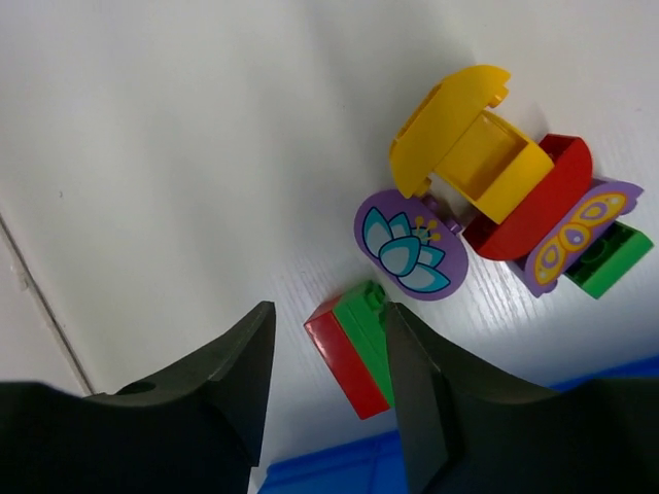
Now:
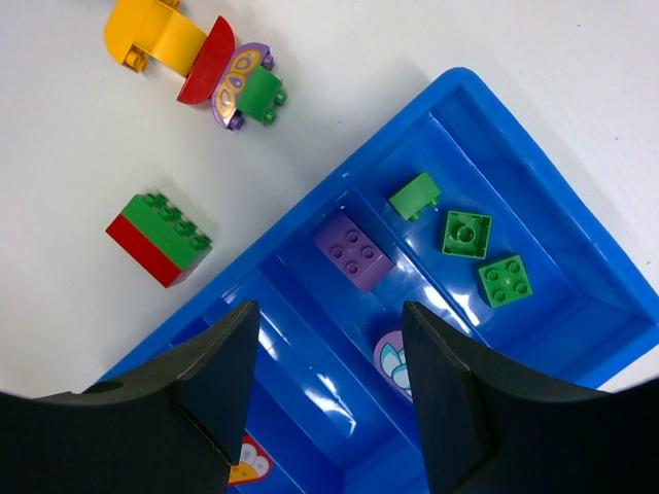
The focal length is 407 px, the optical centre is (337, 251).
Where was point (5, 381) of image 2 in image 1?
hidden
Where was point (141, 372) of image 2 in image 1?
on the gripper
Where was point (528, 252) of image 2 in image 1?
out of view
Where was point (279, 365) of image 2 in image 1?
out of view
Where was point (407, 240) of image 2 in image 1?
out of view
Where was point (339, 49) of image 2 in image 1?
out of view
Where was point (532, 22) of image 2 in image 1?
out of view
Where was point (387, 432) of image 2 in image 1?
out of view
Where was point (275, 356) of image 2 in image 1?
out of view
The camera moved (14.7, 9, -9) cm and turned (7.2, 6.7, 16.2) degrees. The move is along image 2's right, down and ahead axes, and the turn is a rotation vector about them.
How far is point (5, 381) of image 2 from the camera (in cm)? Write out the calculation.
Same point in image 1: hidden, so can't triangulate
Depth by eye ≈ 35.6 cm
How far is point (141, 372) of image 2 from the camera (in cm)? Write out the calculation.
Same point in image 1: it moves with the camera, so can't triangulate
Depth by eye ≈ 8.4 cm
